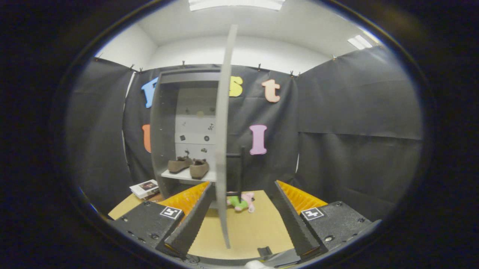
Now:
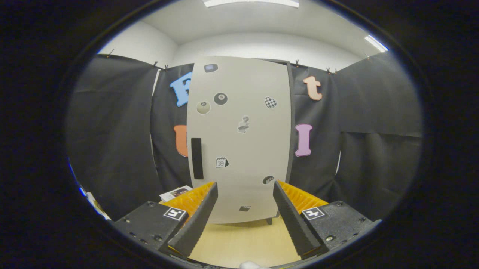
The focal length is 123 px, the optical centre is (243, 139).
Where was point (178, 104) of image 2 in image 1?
[147, 106]
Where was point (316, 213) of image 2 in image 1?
on the gripper
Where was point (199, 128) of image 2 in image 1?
moved
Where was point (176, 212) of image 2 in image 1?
on the gripper
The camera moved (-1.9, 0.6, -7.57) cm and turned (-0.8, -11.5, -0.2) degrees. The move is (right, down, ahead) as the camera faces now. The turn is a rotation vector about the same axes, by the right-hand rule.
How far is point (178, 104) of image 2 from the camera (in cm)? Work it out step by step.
In image 1: (147, 106)
Lens distortion: too large to triangulate
Estimated depth ≈ 103.0 cm
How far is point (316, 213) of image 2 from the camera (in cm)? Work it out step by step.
In image 1: it moves with the camera, so can't triangulate
Estimated depth ≈ 6.1 cm
